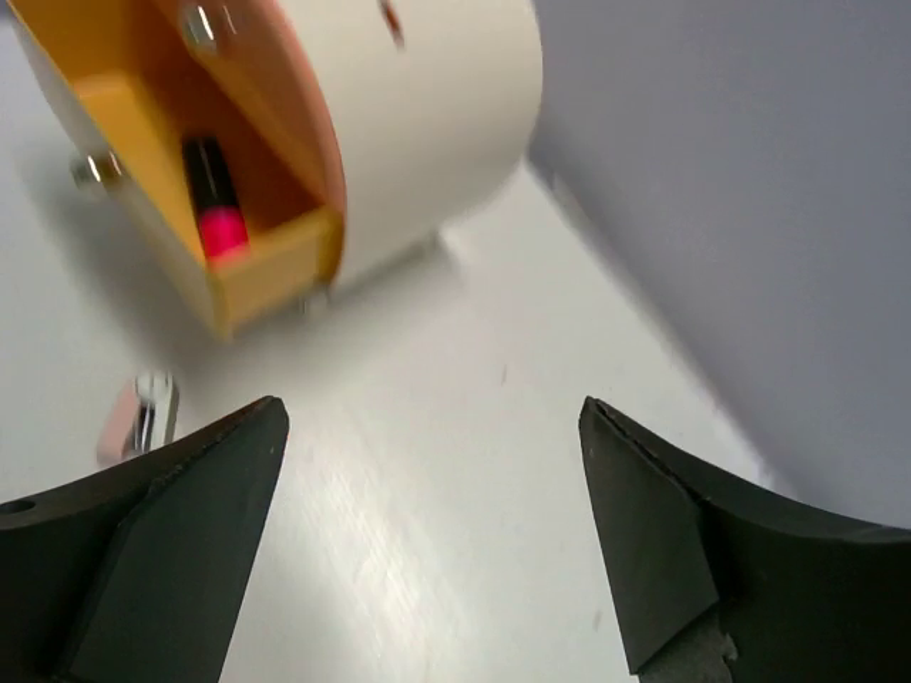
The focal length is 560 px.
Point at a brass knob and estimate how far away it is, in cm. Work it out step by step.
Location: (96, 171)
Edges: (75, 183), (120, 164)
Size in pixels = √((120 − 75)² + (183 − 164)²) = 49 px
True size ≈ 2.7 cm
Depth = focal length × true size ÷ size in pixels = 560 × 2.7 ÷ 49 = 30.9 cm
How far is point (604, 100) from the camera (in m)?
0.54
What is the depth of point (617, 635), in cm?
42.4
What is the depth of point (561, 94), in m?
0.58
